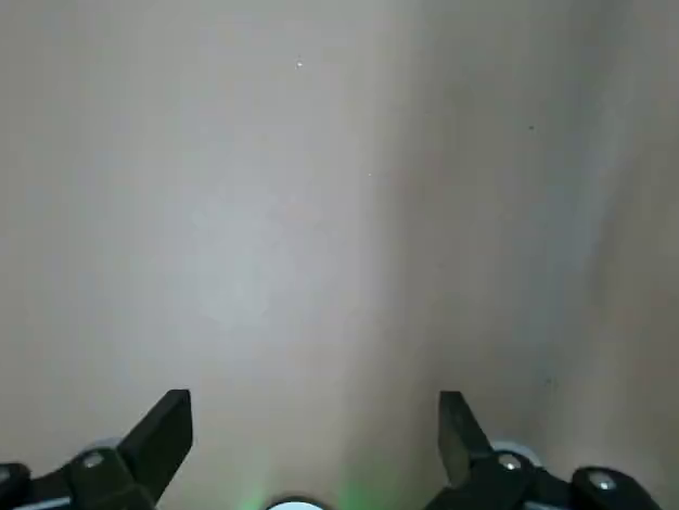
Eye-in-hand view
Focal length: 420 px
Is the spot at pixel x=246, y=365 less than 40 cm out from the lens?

No.

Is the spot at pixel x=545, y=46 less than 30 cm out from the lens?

No.

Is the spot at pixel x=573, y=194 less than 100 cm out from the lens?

Yes.

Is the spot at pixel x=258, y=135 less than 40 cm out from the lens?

No.

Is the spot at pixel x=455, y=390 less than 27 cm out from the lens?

No.

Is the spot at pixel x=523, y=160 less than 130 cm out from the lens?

Yes.

